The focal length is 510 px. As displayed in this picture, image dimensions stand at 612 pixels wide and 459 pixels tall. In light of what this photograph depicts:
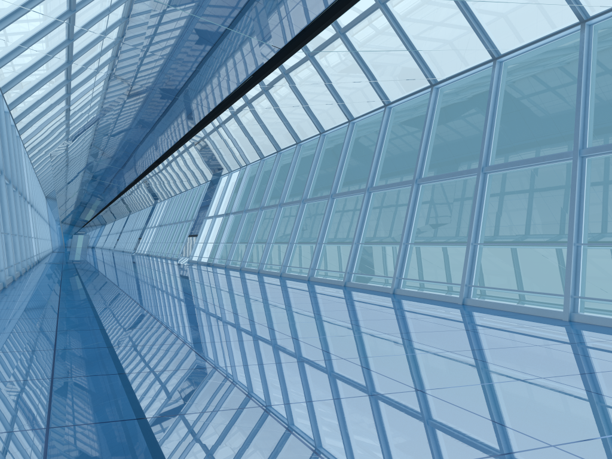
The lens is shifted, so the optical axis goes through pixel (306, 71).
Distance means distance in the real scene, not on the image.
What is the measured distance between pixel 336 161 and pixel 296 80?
3109 cm

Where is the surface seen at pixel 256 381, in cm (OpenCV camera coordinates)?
(-31, 193, 315)

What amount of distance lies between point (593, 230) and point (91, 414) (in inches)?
2255

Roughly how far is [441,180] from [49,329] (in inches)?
295

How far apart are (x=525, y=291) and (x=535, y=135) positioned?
48.8 meters

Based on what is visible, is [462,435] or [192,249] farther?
[192,249]

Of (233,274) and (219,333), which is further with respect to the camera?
(233,274)

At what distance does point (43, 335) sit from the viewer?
4.51 meters

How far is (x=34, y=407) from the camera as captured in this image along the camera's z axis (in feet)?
8.34

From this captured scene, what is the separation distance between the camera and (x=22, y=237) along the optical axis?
14.4m

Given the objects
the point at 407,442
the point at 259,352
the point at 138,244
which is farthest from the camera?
the point at 138,244

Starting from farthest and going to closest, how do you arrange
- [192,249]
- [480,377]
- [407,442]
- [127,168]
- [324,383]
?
1. [192,249]
2. [127,168]
3. [480,377]
4. [324,383]
5. [407,442]

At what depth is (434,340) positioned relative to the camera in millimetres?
4784

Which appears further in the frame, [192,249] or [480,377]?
[192,249]

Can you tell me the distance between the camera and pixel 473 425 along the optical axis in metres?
2.45

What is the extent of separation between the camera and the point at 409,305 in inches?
310

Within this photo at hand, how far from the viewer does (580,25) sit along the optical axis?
27.8 ft

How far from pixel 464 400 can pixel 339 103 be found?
935 centimetres

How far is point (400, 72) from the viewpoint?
998 cm

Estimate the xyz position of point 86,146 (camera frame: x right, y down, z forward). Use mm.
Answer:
(-7732, 2616, 17813)

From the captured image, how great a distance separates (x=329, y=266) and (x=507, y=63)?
102ft

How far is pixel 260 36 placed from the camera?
7.21 meters

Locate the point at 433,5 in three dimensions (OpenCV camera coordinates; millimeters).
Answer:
(1631, -849, 6499)
